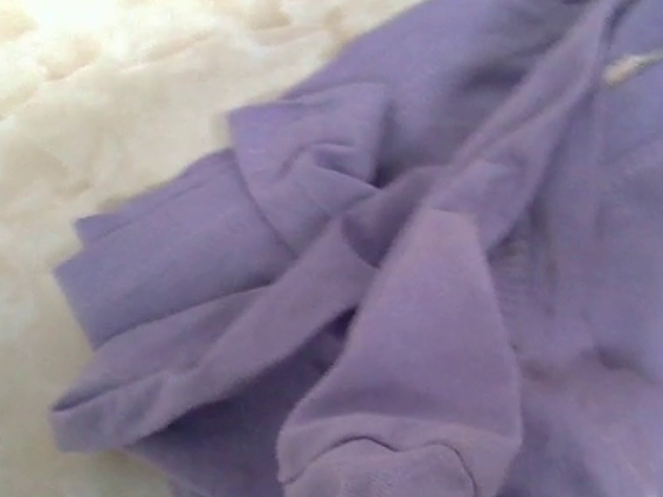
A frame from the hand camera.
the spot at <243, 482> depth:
182 mm
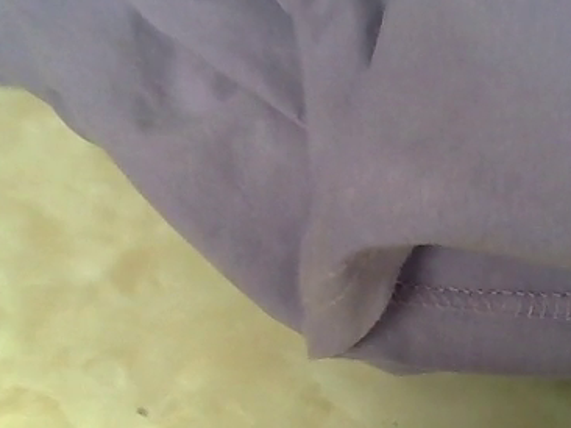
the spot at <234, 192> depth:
169 mm
